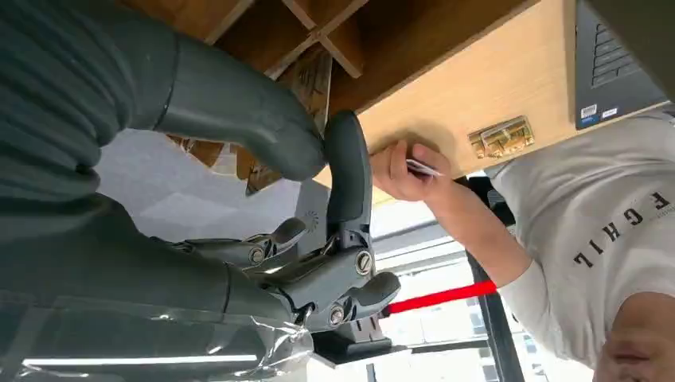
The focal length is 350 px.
### How far does point <390, 215> lie from the point of view of this shot?
[A] 2.9 metres
[B] 1.5 metres
[A] 2.9 metres

### What's the depth of point <519, 351> in this frame?
[A] 2.9 metres
[B] 5.2 metres
[C] 1.6 metres
[A] 2.9 metres

### I'm wondering how far point <171, 182> is from point <390, 215>.
[A] 1.7 metres
[B] 1.0 metres
[C] 0.5 metres
[A] 1.7 metres

### If I'm looking through this camera, how far away is point <396, 120>?
[A] 0.4 metres
[B] 0.2 metres
[C] 0.8 metres
[A] 0.4 metres

